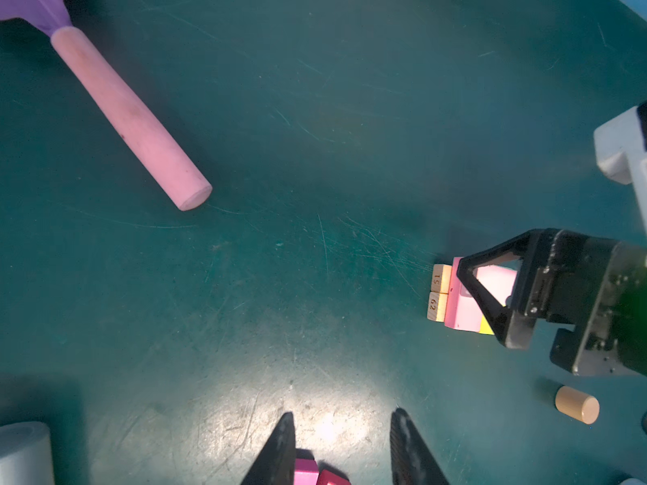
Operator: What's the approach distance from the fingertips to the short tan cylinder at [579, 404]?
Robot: 139 mm
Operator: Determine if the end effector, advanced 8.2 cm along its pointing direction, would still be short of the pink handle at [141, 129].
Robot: yes
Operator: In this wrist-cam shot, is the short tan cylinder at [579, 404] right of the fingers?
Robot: yes
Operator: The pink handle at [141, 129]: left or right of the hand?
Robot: left
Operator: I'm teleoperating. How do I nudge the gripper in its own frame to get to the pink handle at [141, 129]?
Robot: left by 117 mm, then up by 81 mm, then forward by 117 mm
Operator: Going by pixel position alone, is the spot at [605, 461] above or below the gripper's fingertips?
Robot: below
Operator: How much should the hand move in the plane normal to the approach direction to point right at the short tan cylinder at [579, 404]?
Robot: right by 264 mm, then down by 180 mm
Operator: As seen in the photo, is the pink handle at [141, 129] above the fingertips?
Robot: yes
